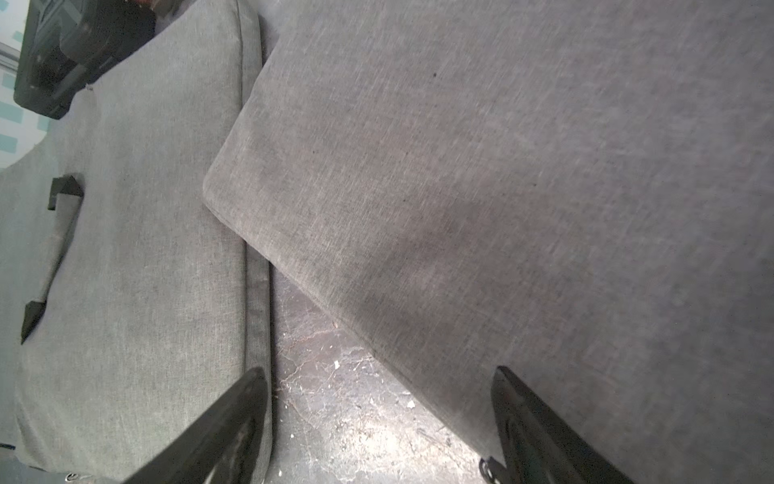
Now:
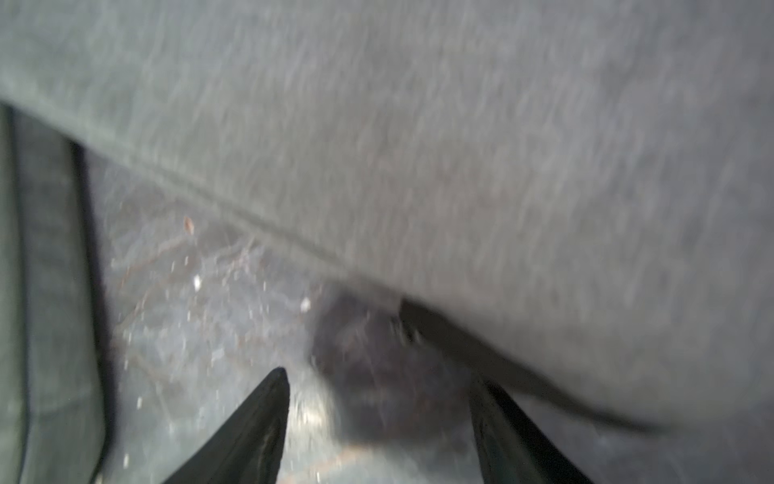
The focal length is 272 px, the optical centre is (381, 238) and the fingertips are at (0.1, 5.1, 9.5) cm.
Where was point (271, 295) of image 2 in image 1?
[386, 389]
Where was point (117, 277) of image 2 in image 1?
[286, 345]
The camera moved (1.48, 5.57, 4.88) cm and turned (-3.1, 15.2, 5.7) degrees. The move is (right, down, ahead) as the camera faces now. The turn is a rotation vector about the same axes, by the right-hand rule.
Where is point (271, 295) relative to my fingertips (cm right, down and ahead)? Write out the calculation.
In image 1: (386, 389)
Lens distortion: small, but non-square pixels can throw off triangulation
Depth ≈ 11.7 cm
Right of the camera ≈ -4.8 cm
Down from the camera ≈ 2.3 cm
Offset = (right, down, depth) − fingertips = (-4.8, 2.3, 11.7) − (0.1, 5.1, 9.5) = (-4.9, -2.8, 2.2) cm
Between the fingers? no
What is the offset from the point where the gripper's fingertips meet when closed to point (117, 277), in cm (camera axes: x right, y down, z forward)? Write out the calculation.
In image 1: (286, 345)
Lens distortion: small
Without the rotation = (286, 345) rotated by (3.1, -15.2, -5.7) degrees = (210, 355)
Parallax in x = 210 − 117 = 93 px
Pixels from centre = 210 − 381 = -171 px
Depth = (focal length × move right − pixels from centre × move ahead) ÷ parallax = (272 × 1.48 − (-171) × 4.88) ÷ 93 = (402.56 − (-834.48)) ÷ 93 = 1237.04 ÷ 93 = 13.3 cm
Right of the camera = (x − centre x) × depth ÷ focal length = (117 − 381) × 13.3 ÷ 272 = -12.9 cm
Down from the camera = (y − centre y) × depth ÷ focal length = (277 − 238) × 13.3 ÷ 272 = 1.9 cm
Offset = (right, down, depth) − fingertips = (-12.9, 1.9, 13.3) − (0.1, 5.1, 9.5) = (-13.0, -3.2, 3.8) cm
Between the fingers? no
